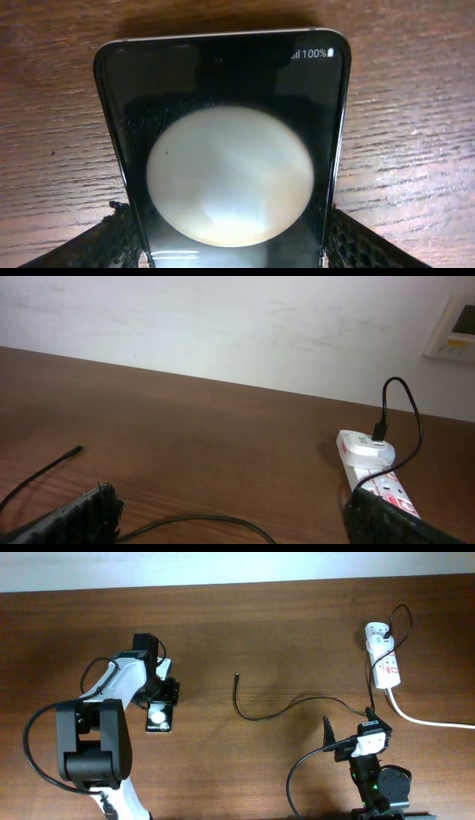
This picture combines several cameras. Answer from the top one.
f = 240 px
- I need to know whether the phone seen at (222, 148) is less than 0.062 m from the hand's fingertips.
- yes
